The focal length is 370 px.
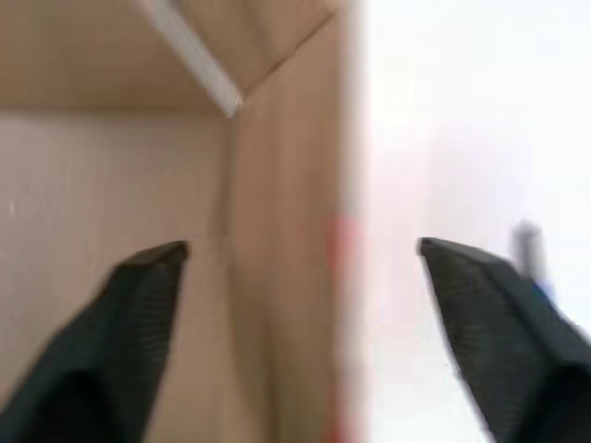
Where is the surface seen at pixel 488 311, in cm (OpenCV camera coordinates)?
(3.8, 1.8, 6.9)

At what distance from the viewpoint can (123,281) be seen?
0.070 metres

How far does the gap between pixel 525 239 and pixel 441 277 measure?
0.144 m

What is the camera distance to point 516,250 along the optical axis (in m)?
0.196

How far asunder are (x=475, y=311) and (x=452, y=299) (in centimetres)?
1.0

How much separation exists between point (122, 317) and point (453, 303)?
0.069 meters

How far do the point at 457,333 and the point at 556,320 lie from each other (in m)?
0.024

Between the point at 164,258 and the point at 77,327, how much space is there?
0.025 meters

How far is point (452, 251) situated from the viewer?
8.5 cm

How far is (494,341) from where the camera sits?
6.7cm

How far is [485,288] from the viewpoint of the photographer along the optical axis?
70 mm

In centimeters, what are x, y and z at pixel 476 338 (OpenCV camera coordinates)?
(3.8, 2.4, 7.2)

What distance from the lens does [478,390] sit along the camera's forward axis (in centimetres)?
7.2

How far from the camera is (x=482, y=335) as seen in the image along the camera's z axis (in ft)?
0.231

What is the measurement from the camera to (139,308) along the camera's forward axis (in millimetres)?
68

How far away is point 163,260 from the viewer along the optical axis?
81mm

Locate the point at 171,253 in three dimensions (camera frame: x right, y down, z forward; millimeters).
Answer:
(-28, 8, 87)
